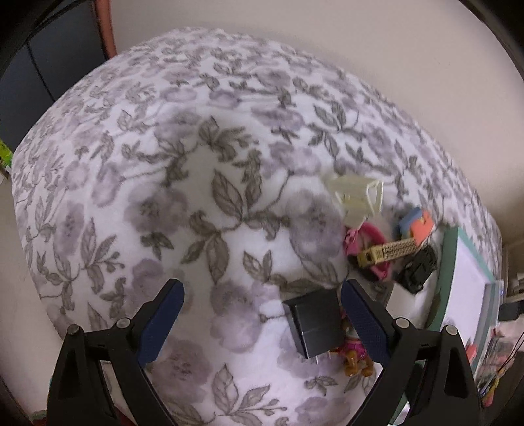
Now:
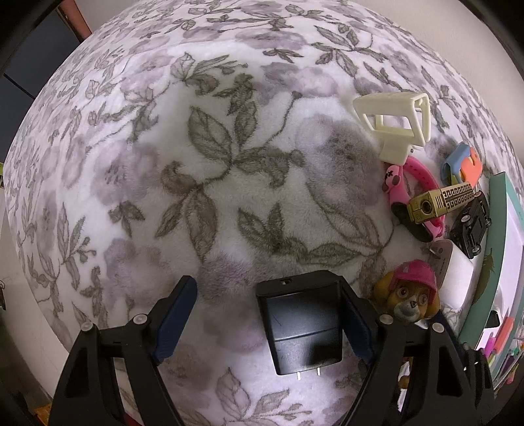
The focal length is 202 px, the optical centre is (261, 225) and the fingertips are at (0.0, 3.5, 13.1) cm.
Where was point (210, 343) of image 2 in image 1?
[214, 344]
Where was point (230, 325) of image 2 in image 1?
[230, 331]
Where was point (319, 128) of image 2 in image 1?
[303, 200]
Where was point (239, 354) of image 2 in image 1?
[234, 353]
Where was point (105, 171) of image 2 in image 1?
[140, 204]
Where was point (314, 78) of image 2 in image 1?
[304, 158]
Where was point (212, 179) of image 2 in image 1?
[227, 229]
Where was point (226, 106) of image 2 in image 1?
[240, 176]
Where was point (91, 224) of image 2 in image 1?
[122, 243]
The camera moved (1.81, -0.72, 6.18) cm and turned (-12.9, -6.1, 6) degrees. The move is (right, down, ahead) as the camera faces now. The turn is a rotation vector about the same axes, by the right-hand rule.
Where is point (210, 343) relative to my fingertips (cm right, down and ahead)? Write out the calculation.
Match in image 1: (214, 344)
Lens distortion: significant, but it mostly cancels in the depth
With the camera's turn undone = (214, 344) rotated by (12.9, 6.1, -6) degrees = (249, 290)
Disparity in y = 290 - 343 = -53 px
Pixels from centre = 290 - 225 = 65 px
Depth = (focal length * move down - pixels from centre * move ahead) / disparity = (202 * (-0.72) - 65 * 6.18) / (-53) = (-145.44 - 401.7) / (-53) = -547.14 / (-53) = 10.3 cm
Right of the camera: about -3.0 cm
Down from the camera: about 7.1 cm
Offset = (right, down, depth) - fingertips = (-3.0, 7.1, 10.3) - (0.0, 3.5, 13.1) = (-3.0, 3.6, -2.8) cm
Between the fingers? no
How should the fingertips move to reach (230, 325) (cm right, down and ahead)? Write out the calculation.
Match in image 1: (230, 331)
Lens distortion: too large to triangulate
Depth by eye: about 11.4 cm
Right of the camera: about -1.9 cm
Down from the camera: about 6.3 cm
Offset = (right, down, depth) - fingertips = (-1.9, 6.3, 11.4) - (0.0, 3.5, 13.1) = (-1.9, 2.8, -1.7) cm
Between the fingers? no
